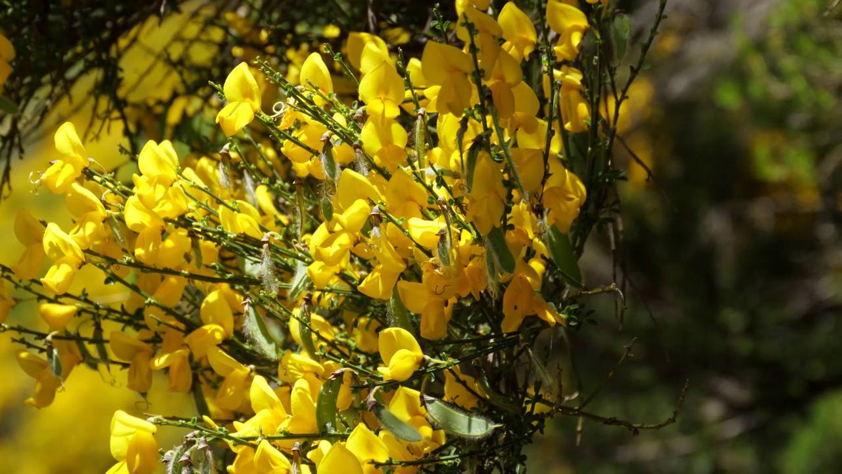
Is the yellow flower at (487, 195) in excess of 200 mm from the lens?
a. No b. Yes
b. Yes
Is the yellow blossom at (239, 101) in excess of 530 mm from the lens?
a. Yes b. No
b. No
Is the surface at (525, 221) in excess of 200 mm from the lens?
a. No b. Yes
b. Yes
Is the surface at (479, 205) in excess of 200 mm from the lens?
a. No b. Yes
b. Yes
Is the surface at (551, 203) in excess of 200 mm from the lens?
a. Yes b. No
a. Yes
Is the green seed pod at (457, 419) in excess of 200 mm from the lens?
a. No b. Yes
b. Yes
